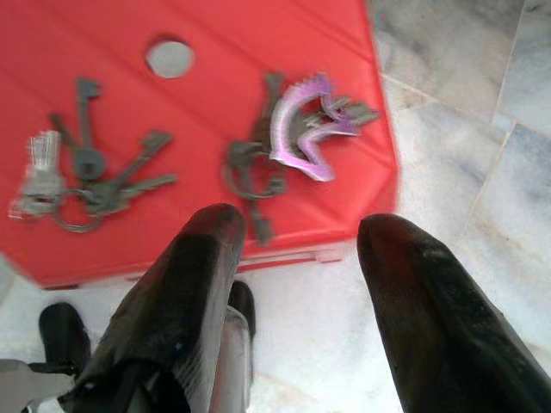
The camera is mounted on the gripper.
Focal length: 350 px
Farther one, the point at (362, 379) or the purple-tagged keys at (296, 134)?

point at (362, 379)

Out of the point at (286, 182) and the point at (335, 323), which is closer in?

point at (286, 182)

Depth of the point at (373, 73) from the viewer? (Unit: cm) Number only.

21.6

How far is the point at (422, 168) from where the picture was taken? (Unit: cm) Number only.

65.2

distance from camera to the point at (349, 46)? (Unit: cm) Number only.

21.8

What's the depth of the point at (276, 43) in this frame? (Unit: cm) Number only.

22.0

